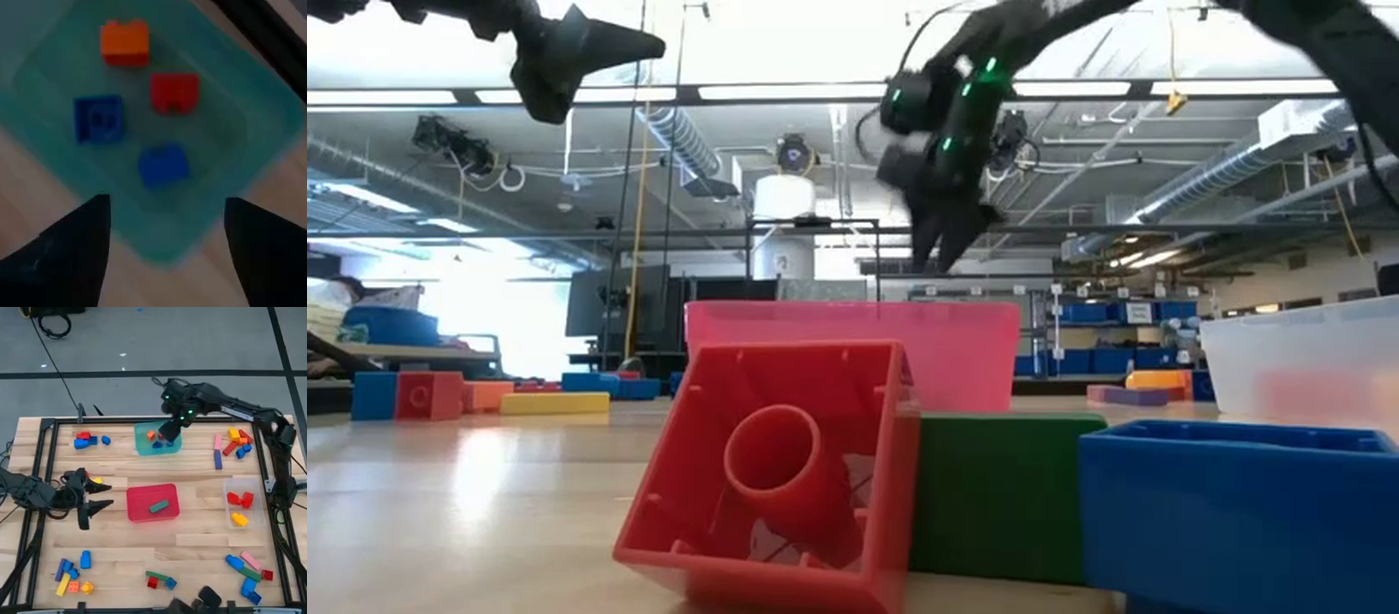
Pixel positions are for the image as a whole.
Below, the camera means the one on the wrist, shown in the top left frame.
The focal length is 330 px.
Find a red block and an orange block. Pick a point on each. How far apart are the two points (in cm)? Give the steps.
Red block: pixel (174, 92), depth ≈ 21.7 cm
Orange block: pixel (124, 42), depth ≈ 21.8 cm
Offset across the image ≈ 4.7 cm
Depth offset = 21.8 − 21.7 = 0.1 cm
Distance = √(offset across the image² + depth offset²) = √(4.7² + 0.1²) = 4.7 cm
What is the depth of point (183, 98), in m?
0.216
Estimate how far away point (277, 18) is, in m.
0.228
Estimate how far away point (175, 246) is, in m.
0.251
